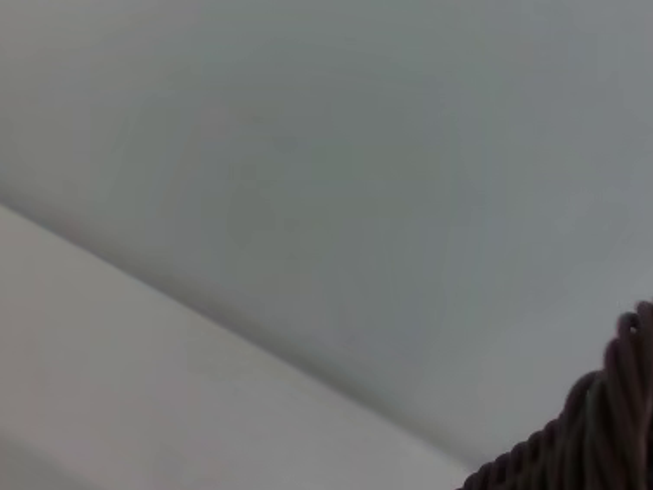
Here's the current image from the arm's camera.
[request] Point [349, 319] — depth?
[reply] About 529mm from the camera.
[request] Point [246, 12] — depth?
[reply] About 375mm from the camera.
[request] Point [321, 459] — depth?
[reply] About 506mm from the camera.
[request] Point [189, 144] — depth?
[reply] About 418mm from the camera.
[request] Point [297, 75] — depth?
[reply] About 402mm from the camera.
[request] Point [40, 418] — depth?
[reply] About 358mm from the camera.
